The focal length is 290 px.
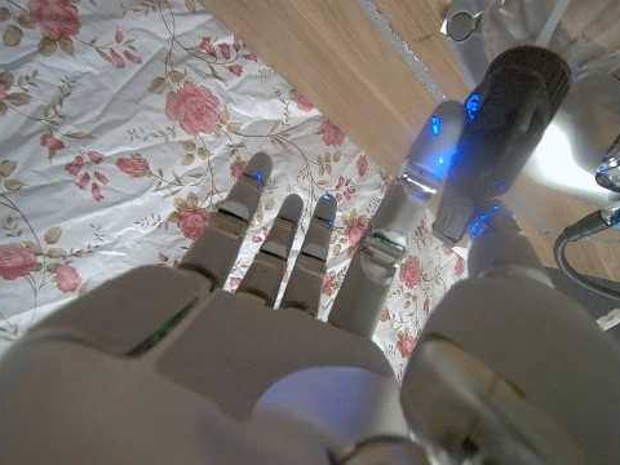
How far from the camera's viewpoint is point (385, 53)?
0.38 m

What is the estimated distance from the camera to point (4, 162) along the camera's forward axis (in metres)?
0.41

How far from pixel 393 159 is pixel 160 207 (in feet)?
1.49

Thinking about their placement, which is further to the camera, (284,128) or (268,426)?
(284,128)

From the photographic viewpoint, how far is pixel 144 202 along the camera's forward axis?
1.581 feet

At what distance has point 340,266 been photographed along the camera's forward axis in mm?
627

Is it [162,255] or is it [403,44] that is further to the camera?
[162,255]

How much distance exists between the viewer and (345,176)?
62.8 cm

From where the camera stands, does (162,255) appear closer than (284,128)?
Yes

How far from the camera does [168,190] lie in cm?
49.7

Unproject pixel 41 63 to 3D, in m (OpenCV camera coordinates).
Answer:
(-0.360, -0.209, 0.416)

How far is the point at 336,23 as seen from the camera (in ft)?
1.23

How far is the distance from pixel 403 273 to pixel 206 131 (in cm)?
50.7

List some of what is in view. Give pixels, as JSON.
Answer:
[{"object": "black sprayer", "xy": [506, 110]}]

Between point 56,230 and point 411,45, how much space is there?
20.92 inches

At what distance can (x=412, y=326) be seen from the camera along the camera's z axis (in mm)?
709

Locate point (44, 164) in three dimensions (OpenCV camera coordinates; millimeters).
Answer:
(-366, -86, 423)
